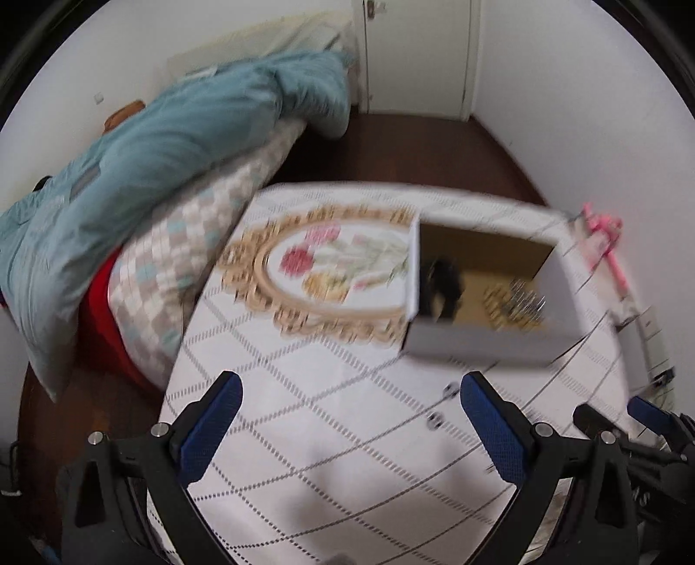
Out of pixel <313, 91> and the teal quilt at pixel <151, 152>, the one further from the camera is pixel <313, 91>.
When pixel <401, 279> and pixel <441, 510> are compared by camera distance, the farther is pixel <401, 279>.
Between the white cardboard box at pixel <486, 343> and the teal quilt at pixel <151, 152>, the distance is 50.6 centimetres.
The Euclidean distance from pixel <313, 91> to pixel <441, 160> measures 94.6 centimetres.
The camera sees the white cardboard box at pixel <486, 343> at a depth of 20.4 centimetres.
